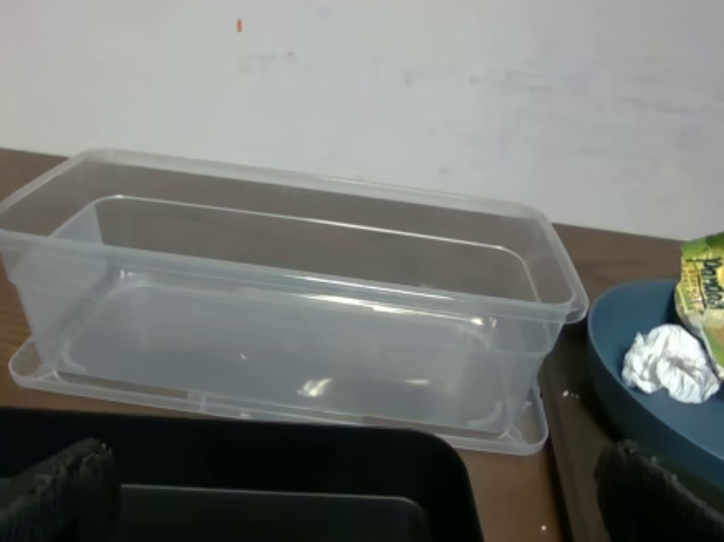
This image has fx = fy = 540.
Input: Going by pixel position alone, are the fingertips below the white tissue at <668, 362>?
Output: Yes.
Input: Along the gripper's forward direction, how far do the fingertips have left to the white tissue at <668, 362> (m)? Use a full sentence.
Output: Ignoring sideways offset, the white tissue at <668, 362> is ahead of the fingertips along the gripper's pointing direction by 0.224 m.
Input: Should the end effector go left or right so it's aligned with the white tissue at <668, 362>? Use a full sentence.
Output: To grasp the white tissue at <668, 362>, the jaws have to slide right.
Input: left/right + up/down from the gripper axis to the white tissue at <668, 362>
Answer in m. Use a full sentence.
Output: In the tool frame, pointing the fingers straight at the white tissue at <668, 362> calls for a shift of 0.207 m right and 0.132 m down.
